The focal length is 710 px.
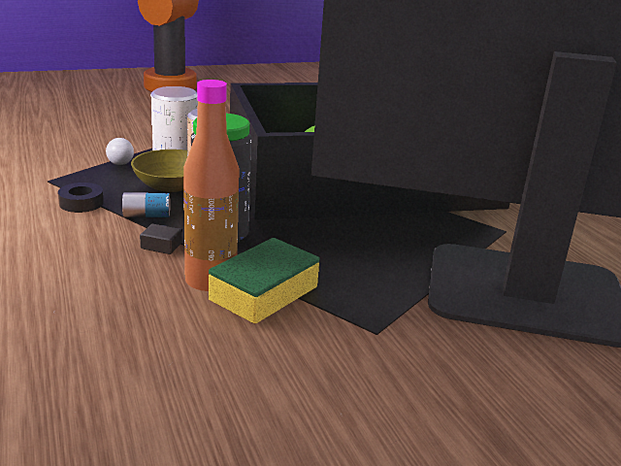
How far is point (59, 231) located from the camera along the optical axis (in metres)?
0.91

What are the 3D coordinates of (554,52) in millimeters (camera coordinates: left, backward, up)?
(-241, -715, 178)

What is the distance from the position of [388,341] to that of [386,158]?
205 mm

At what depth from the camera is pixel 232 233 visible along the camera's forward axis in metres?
0.79

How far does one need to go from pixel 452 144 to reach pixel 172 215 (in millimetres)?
399

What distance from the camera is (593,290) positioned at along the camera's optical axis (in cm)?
84.3

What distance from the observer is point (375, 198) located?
1.00m

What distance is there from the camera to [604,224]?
41.02 inches

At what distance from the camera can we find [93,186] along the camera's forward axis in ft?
3.25

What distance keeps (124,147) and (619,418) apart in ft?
2.55

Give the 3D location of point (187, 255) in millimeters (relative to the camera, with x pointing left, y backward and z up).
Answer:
(138, -798, -26)

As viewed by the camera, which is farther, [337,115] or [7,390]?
[337,115]

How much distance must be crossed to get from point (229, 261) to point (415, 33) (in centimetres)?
31.2

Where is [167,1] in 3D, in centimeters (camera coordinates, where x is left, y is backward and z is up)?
(28.4, -140.6, 46.0)

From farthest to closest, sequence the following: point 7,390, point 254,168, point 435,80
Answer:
point 254,168, point 435,80, point 7,390

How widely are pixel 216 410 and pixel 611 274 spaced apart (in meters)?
0.53

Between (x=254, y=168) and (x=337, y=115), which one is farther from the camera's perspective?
(x=254, y=168)

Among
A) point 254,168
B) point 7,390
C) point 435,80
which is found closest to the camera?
point 7,390

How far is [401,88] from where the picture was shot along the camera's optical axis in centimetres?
76.7

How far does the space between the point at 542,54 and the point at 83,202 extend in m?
0.60

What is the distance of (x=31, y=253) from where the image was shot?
33.59 inches

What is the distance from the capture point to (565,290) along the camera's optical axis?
83.9cm
